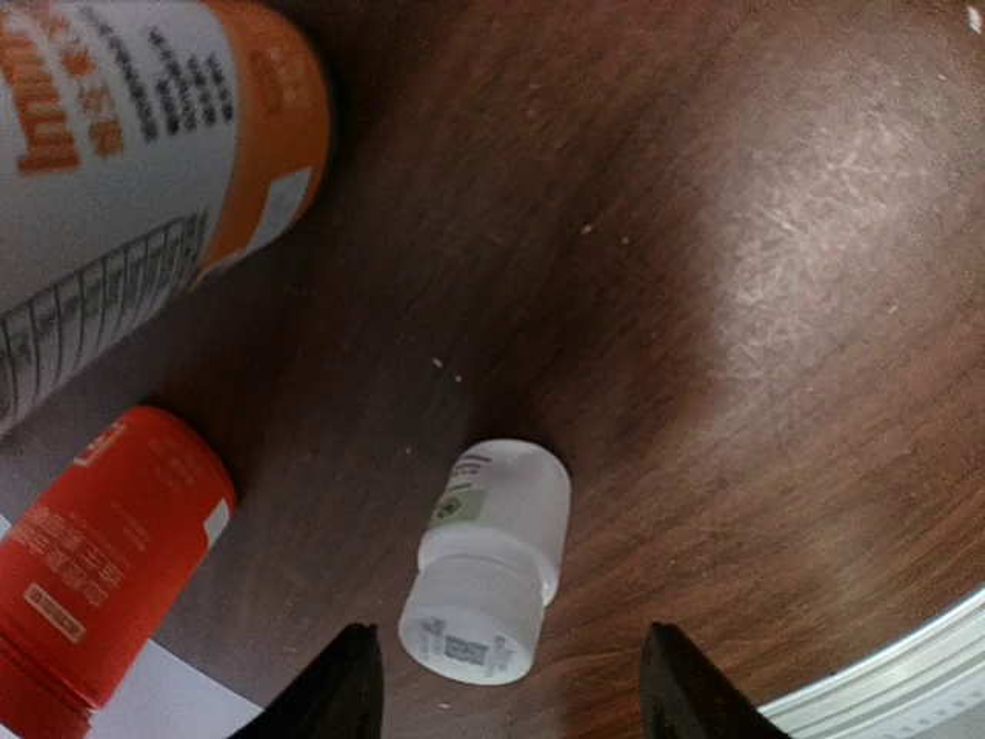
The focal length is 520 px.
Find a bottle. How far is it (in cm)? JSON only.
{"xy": [490, 553], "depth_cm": 9.3}
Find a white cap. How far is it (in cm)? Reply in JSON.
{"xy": [473, 611], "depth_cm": 8.3}
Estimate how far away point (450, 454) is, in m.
0.13
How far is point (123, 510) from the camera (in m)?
0.11
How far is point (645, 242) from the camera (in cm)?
9.0
